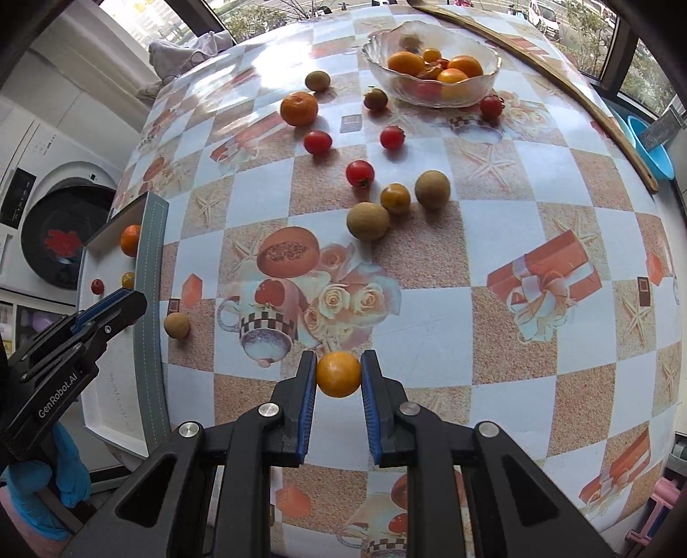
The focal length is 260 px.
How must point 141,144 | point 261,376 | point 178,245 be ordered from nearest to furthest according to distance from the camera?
point 261,376 < point 178,245 < point 141,144

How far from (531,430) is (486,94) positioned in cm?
26.5

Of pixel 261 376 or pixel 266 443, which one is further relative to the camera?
pixel 261 376

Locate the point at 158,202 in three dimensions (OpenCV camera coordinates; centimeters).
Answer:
(-20.8, -10.5, 24.3)

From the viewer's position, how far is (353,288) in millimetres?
178

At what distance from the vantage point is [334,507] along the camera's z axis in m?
0.148

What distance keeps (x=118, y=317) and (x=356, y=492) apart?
19.9cm

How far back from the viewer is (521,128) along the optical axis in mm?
159

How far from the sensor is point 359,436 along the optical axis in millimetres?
158

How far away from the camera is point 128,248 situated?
0.231 m

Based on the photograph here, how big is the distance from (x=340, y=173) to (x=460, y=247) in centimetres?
11.0

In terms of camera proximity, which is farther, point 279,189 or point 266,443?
point 279,189

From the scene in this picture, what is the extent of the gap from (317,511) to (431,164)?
28.1 centimetres

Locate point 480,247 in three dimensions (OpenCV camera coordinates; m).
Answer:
(0.097, -0.031, 0.158)

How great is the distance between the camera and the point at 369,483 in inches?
5.81

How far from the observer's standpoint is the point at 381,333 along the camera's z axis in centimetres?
16.7

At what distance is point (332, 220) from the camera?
19.2 centimetres

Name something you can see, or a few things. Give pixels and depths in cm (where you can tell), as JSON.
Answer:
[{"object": "tray wall", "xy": [150, 301], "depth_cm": 22.0}, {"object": "wooden strip", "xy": [614, 133]}, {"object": "checkered table", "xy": [430, 326], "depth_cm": 15.9}, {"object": "washing machine", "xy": [56, 232]}, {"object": "glass bowl", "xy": [468, 97]}, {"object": "yellow-orange tomato", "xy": [338, 374], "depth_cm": 10.2}]
